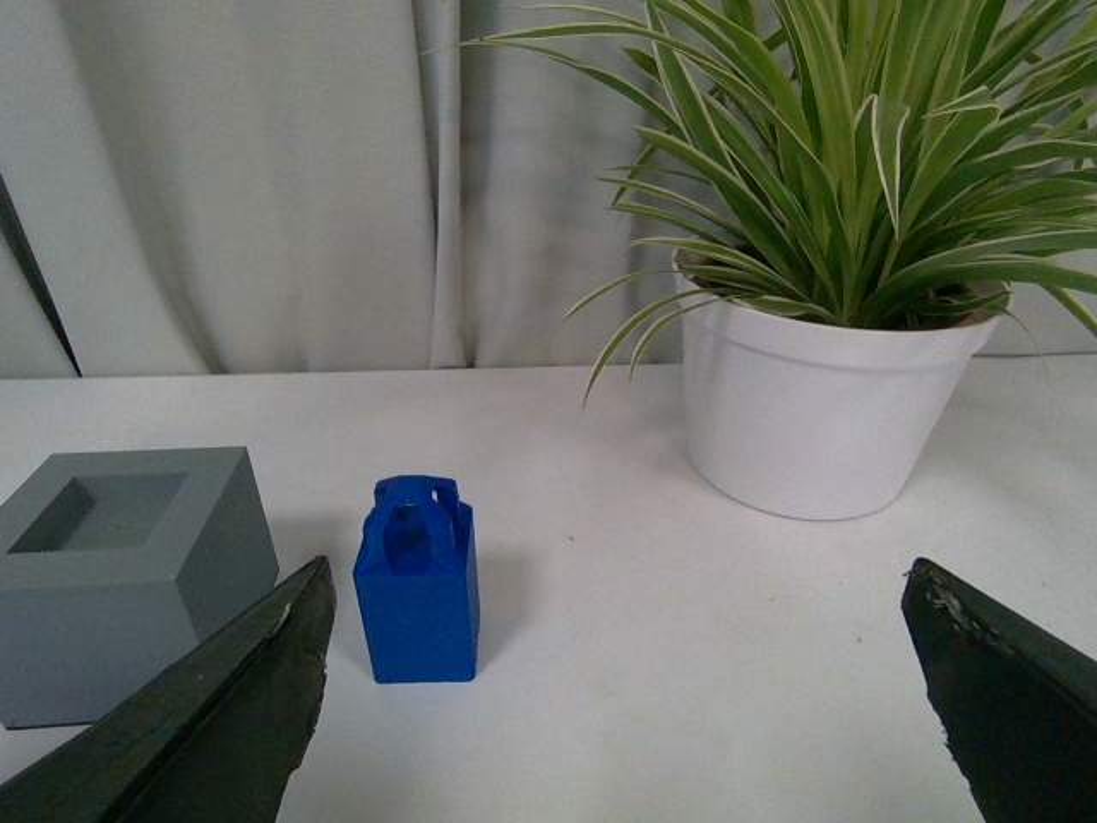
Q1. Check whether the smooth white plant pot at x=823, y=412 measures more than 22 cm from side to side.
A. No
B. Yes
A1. A

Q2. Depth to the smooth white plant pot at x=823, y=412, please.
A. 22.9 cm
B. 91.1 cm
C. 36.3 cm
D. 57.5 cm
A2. C

